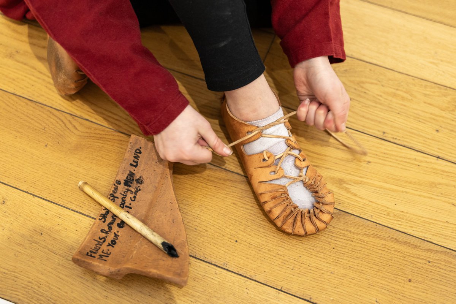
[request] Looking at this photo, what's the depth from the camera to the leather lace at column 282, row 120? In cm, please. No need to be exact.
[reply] 71 cm
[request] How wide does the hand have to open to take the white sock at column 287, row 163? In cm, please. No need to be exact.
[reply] 7 cm
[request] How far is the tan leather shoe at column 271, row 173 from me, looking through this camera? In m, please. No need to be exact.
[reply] 0.71 m
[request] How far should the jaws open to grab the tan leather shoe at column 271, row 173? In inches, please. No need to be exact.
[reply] 3 in
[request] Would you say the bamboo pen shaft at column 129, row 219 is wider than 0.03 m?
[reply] No
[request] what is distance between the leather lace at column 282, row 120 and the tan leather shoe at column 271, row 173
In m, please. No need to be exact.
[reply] 0.08 m
